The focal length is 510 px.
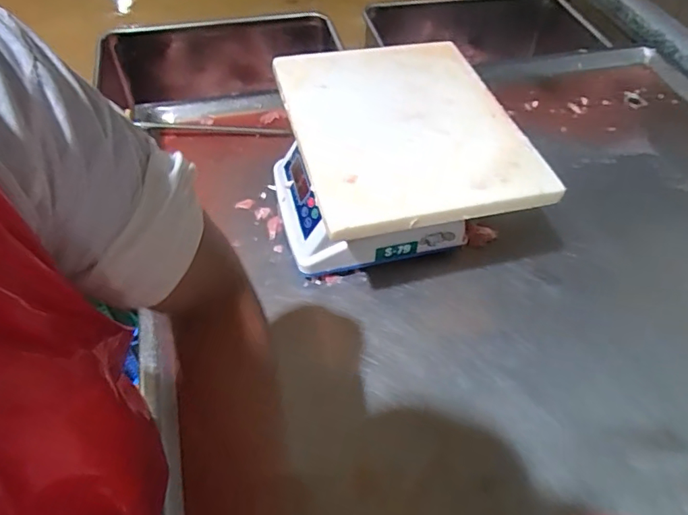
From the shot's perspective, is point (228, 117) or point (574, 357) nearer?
point (574, 357)

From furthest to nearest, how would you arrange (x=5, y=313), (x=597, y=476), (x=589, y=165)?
(x=589, y=165) → (x=597, y=476) → (x=5, y=313)

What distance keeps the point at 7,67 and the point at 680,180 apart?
1.051 metres

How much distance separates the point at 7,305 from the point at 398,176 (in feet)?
1.592

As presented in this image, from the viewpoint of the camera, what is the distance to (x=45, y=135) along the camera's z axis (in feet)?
0.781

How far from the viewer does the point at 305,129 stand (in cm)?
70.4

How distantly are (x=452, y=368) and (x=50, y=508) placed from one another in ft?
1.658

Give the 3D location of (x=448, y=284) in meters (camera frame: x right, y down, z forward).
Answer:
(0.155, 0.040, 0.761)

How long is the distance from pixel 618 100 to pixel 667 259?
17.57 inches

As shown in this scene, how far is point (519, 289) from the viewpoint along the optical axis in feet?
2.494

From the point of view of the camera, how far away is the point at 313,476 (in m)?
0.576

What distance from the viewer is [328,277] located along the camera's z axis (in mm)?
758

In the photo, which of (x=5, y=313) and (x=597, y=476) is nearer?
(x=5, y=313)

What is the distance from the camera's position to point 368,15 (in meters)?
1.570

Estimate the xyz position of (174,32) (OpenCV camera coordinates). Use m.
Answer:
(-0.527, -0.701, 1.597)

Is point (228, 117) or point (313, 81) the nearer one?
point (313, 81)

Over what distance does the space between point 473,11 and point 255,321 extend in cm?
169.3

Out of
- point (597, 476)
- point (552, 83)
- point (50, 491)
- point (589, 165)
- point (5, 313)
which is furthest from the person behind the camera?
point (552, 83)

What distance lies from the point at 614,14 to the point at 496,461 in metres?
1.579

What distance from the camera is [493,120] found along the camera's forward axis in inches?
28.16

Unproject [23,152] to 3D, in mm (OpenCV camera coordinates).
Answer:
(-141, -46, 227)

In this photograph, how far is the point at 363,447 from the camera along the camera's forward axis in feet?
1.978

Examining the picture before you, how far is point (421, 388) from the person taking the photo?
66.2 cm
